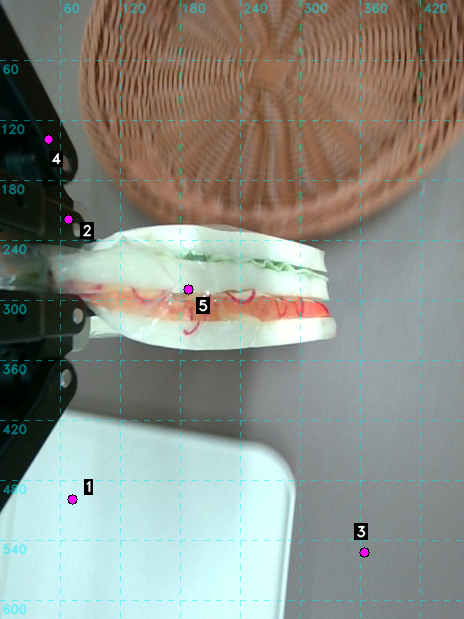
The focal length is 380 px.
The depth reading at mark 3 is 27.3 centimetres.
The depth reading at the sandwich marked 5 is 14.0 centimetres.
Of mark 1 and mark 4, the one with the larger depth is mark 1.
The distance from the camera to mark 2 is 11.3 centimetres.
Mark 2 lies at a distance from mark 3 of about 30.0 centimetres.
